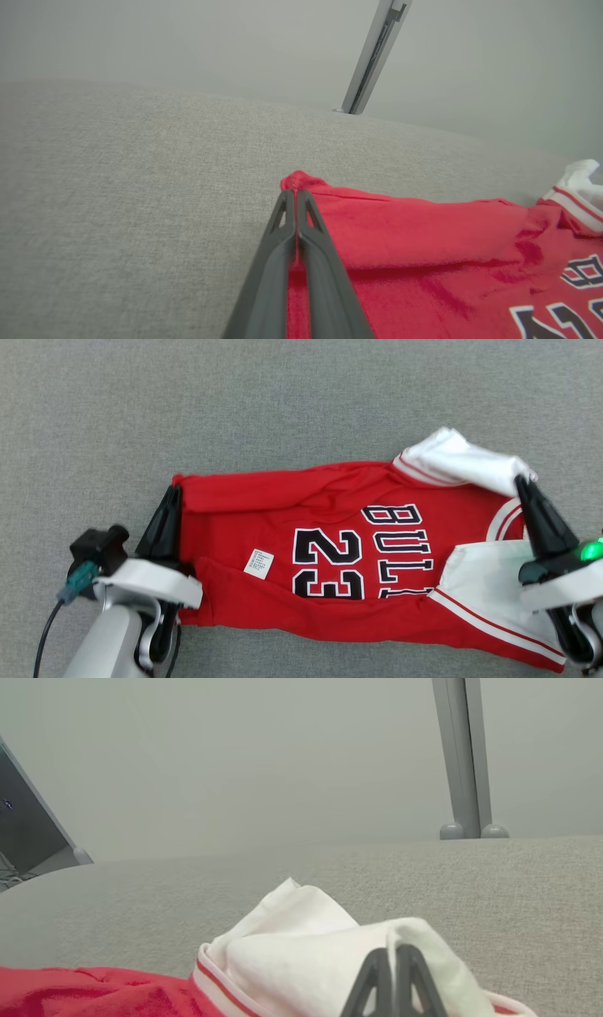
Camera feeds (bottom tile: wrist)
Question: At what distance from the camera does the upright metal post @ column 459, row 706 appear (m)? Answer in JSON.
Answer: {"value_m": 0.565}

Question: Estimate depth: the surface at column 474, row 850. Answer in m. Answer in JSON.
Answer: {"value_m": 0.294}

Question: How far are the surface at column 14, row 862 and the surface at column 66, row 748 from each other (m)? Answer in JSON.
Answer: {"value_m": 1.376}

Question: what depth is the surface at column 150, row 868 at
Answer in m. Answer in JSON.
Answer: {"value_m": 0.499}

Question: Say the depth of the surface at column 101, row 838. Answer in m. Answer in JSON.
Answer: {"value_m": 1.141}

